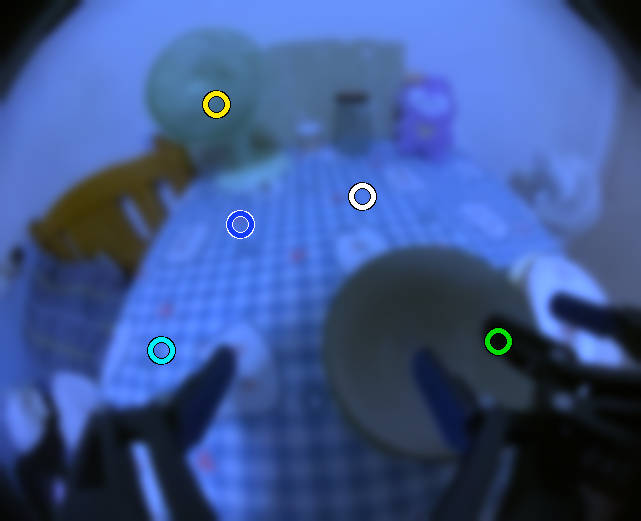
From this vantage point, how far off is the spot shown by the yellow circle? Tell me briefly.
Around 27.3 cm.
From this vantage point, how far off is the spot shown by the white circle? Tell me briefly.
Close to 37.8 cm.
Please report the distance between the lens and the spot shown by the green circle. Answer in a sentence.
It's about 9.0 cm away.
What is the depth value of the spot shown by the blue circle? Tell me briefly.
Roughly 35.7 cm from the viewpoint.
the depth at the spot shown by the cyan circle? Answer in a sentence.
The spot shown by the cyan circle sits about 22.7 cm away.
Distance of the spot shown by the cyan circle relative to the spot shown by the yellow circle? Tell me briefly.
Just about 34.5 cm.
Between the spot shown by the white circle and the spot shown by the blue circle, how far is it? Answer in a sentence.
It comes to 19.8 cm.
